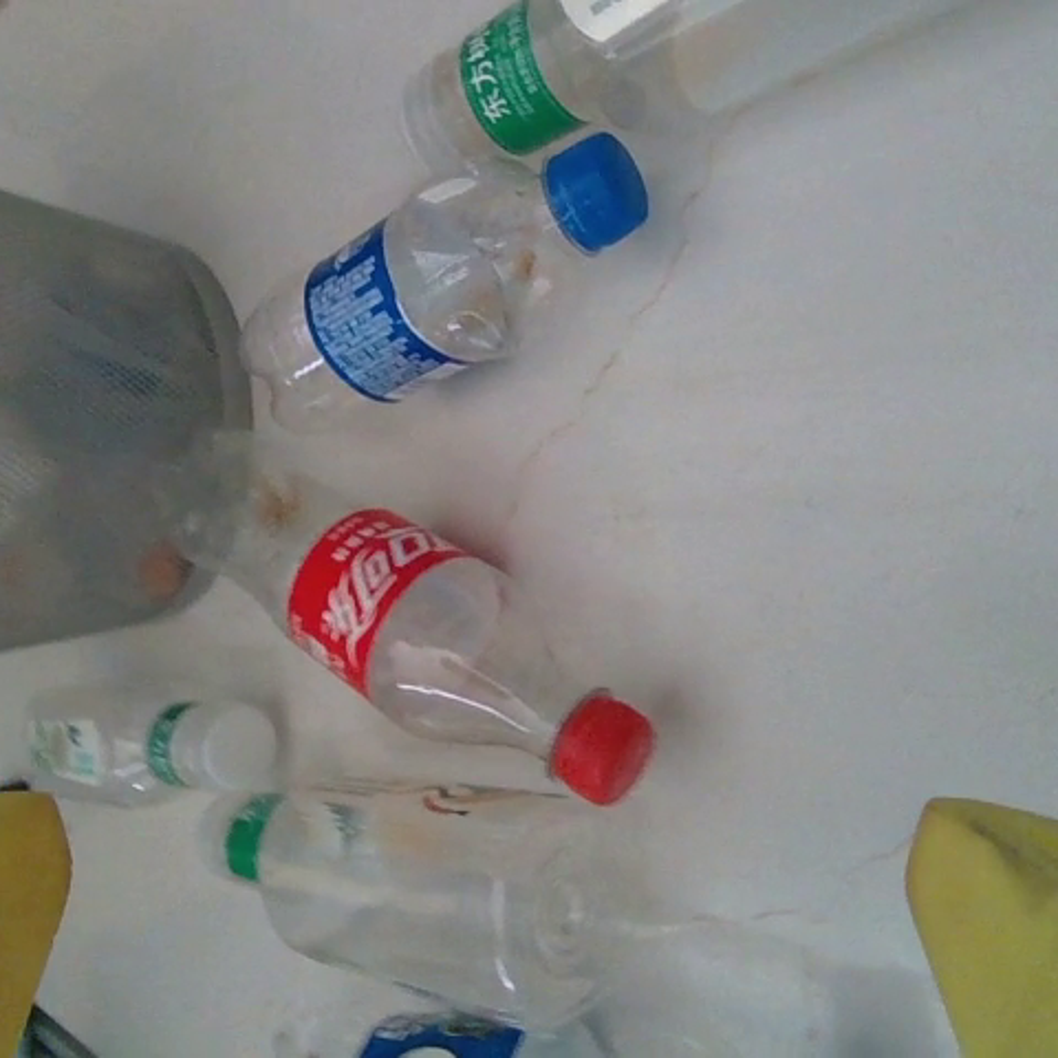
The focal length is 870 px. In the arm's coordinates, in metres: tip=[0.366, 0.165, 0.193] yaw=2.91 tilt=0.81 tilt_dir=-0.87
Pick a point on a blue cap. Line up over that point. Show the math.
Blue cap: pixel (596, 188)
Where the gripper would land: (915, 647)
Offset right in the image ≈ -0.074 m
Offset up in the image ≈ 0.127 m
Image right, in the arm's axes = (cos(yaw), sin(yaw)) = (cos(2.91), sin(2.91)) = (-0.973, 0.230)
Image up, in the arm's axes = (-sin(yaw), cos(yaw)) = (-0.230, -0.973)
Move = offset right × image right + offset up × image up = -0.074 × (-0.973, 0.230) + 0.127 × (-0.230, -0.973) = (0.043, -0.141) m
Target = tip + move = (0.366, 0.165) + (0.043, -0.141) = (0.409, 0.024) m
Distance to move = √(0.043² + (-0.141)²) = 0.147 m
Lined up already (within 0.02 m)? 0.147 ≥ 0.02, so no
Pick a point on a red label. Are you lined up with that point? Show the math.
Red label: pixel (360, 567)
Where the gripper would land: (915, 647)
Offset right in the image ≈ -0.159 m
Offset up in the image ≈ 0.017 m
Image right, in the arm's axes = (cos(yaw), sin(yaw)) = (cos(2.91), sin(2.91)) = (-0.973, 0.230)
Image up, in the arm's axes = (-sin(yaw), cos(yaw)) = (-0.230, -0.973)
Move = offset right × image right + offset up × image up = -0.159 × (-0.973, 0.230) + 0.017 × (-0.230, -0.973) = (0.151, -0.053) m
Target = tip + move = (0.366, 0.165) + (0.151, -0.053) = (0.517, 0.112) m
Distance to move = √(0.151² + (-0.053)²) = 0.160 m
Lined up (within 0.02 m)? 0.160 ≥ 0.02, so no
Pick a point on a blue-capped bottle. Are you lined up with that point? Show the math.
Blue-capped bottle: pixel (439, 292)
Where the gripper would land: (915, 647)
Offset right in the image ≈ -0.125 m
Offset up in the image ≈ 0.104 m
Image right, in the arm's axes = (cos(yaw), sin(yaw)) = (cos(2.91), sin(2.91)) = (-0.973, 0.230)
Image up, in the arm's axes = (-sin(yaw), cos(yaw)) = (-0.230, -0.973)
Move = offset right × image right + offset up × image up = -0.125 × (-0.973, 0.230) + 0.104 × (-0.230, -0.973) = (0.098, -0.130) m
Target = tip + move = (0.366, 0.165) + (0.098, -0.130) = (0.464, 0.035) m
Distance to move = √(0.098² + (-0.130)²) = 0.163 m
Lined up (within 0.02 m)? 0.163 ≥ 0.02, so no
